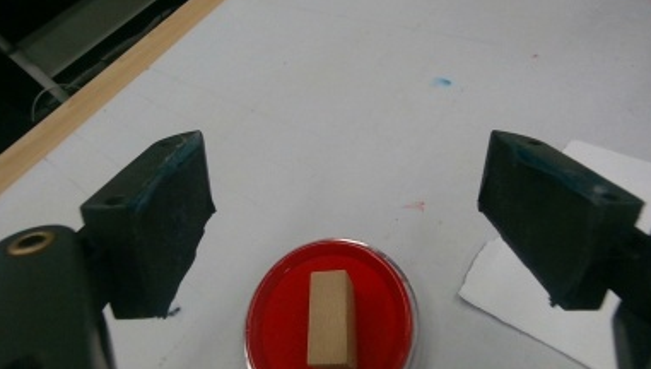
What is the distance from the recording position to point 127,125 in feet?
1.021

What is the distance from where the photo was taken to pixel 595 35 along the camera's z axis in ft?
0.764

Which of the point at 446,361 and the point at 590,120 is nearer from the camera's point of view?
the point at 446,361

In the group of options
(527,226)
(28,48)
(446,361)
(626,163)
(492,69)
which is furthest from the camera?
(28,48)

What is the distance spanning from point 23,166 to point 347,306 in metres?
0.351

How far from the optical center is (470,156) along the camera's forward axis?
20.8 centimetres

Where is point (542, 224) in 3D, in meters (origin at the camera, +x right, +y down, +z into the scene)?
(0.050, 0.009, 0.084)

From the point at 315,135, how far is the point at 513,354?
0.164m

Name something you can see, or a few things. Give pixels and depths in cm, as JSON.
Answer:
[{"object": "small wooden block", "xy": [332, 320], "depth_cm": 14.0}, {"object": "round red ink dish", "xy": [275, 313], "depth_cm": 17.3}]

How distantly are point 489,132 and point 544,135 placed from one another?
1.10 inches

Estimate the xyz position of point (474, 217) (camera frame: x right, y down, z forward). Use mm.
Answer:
(75, 17, 188)

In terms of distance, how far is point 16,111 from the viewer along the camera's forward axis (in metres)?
1.350

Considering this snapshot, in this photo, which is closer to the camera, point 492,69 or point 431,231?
point 431,231

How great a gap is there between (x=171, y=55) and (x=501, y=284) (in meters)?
0.341

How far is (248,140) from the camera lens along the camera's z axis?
262 mm

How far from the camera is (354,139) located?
23.7 centimetres

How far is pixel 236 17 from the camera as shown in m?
0.364

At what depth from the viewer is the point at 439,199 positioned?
7.81 inches
